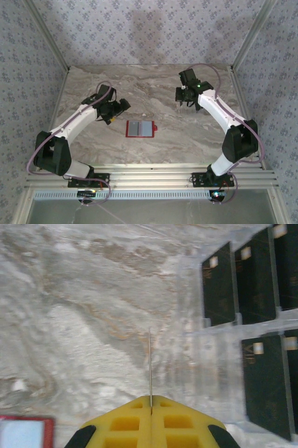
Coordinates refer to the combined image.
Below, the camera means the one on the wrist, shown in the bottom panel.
Seen from the camera, the spot at pixel (286, 413) lies at a depth of 15 centimetres.
The z-distance from the camera to the red wallet @ (25, 431) is 25 centimetres.
Looking at the spot at pixel (172, 254) and the spot at pixel (203, 280), the camera sits closer to the spot at pixel (203, 280).
The spot at pixel (108, 369) appears at a camera distance of 26 centimetres.
Taking the spot at pixel (238, 311) as the reference, the spot at pixel (90, 317) is farther away by 9 centimetres.
The actual distance between the spot at pixel (108, 369) and the red wallet @ (25, 431) is close to 14 centimetres.
A string stretched from the spot at pixel (238, 311) to the spot at pixel (102, 431) would measure 17 centimetres.
Relative to the camera, the spot at pixel (102, 431) sits at a depth of 6 centimetres.
